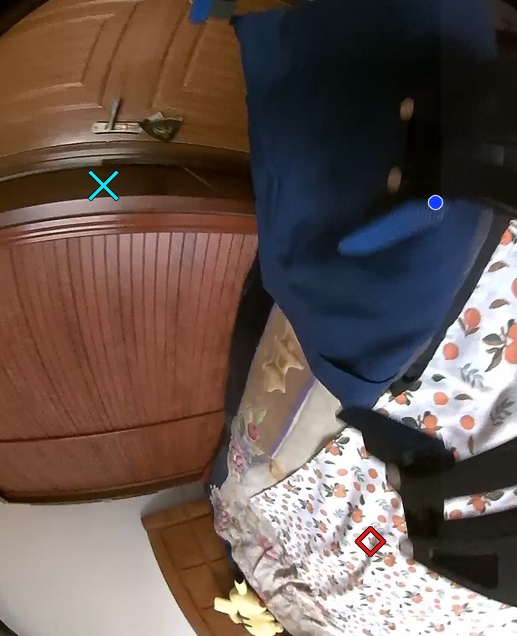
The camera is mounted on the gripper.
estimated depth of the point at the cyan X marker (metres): 0.418
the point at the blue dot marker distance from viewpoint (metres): 0.062
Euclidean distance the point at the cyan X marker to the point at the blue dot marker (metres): 0.559
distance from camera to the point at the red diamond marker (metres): 0.347
